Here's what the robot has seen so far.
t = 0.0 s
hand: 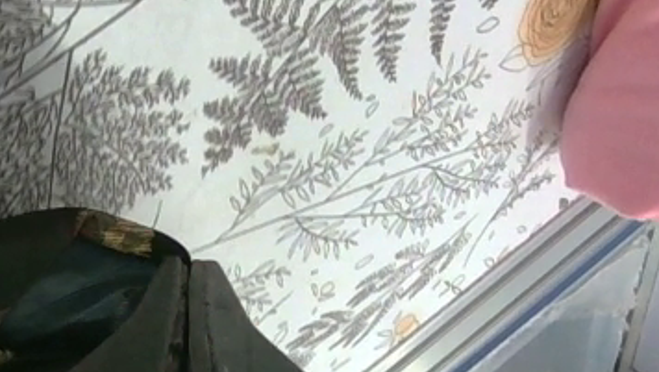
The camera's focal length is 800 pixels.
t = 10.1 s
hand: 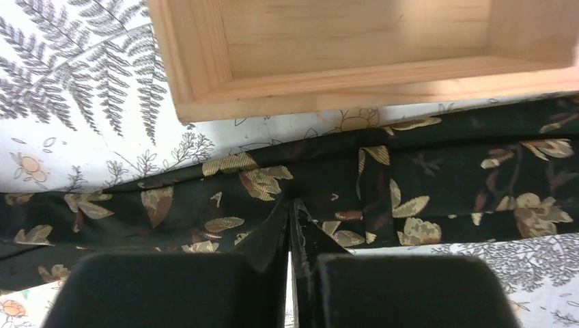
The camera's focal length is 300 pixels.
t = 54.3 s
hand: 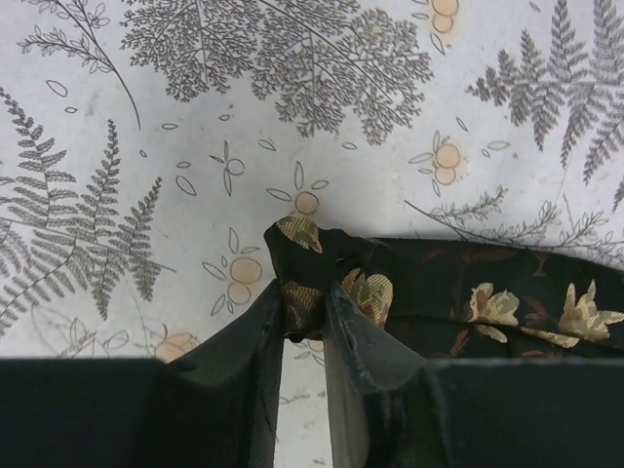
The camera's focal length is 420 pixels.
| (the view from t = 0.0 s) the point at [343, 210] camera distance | 26.1 centimeters |
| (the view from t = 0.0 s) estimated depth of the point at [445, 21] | 24.0 centimeters |
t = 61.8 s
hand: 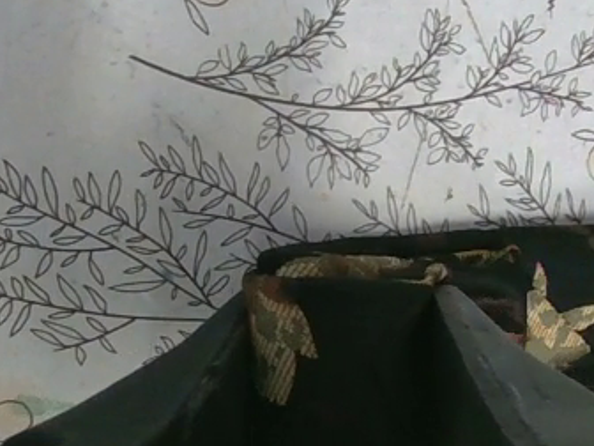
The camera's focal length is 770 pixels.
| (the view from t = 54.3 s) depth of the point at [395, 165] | 17.2 centimeters |
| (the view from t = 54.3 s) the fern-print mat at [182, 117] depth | 16.3 centimeters |
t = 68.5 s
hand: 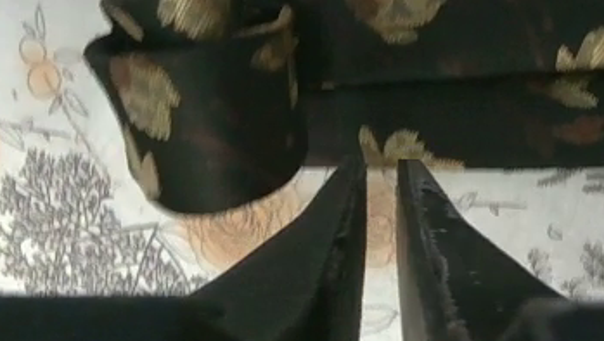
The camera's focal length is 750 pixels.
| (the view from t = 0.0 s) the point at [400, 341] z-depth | 34.7 centimeters |
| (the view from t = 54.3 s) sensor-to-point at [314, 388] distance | 17.9 centimeters |
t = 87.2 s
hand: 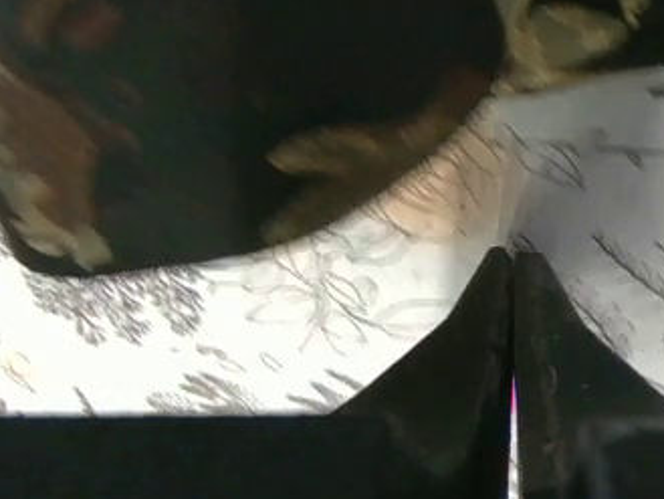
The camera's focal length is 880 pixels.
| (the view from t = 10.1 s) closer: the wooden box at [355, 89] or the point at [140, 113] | the wooden box at [355, 89] |
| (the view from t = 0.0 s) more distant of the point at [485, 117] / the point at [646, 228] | the point at [646, 228] |
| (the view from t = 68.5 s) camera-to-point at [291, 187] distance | 22.7 centimeters |
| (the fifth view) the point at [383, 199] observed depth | 21.7 centimeters |
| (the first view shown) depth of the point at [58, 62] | 15.9 centimeters |
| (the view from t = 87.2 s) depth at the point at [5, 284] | 21.7 centimeters |
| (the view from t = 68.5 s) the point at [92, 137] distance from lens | 24.7 centimeters |
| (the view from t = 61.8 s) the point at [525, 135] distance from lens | 17.0 centimeters |
